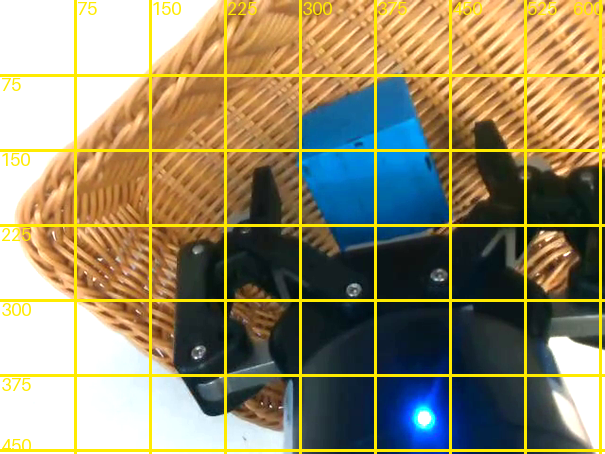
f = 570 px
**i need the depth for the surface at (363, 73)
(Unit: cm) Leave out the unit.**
25.5

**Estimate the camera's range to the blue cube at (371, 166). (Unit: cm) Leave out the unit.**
22.3

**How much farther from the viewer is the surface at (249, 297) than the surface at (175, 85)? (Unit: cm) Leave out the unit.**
11.2

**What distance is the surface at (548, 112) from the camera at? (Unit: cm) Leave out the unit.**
26.0

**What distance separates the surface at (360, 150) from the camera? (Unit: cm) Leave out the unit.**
22.0

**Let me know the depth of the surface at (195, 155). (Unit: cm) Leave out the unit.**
28.3

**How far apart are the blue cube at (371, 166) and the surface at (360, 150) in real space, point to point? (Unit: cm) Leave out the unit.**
0.9

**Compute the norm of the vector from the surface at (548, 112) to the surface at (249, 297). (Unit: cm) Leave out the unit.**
18.0

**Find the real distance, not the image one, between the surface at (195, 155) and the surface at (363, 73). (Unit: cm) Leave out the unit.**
9.0

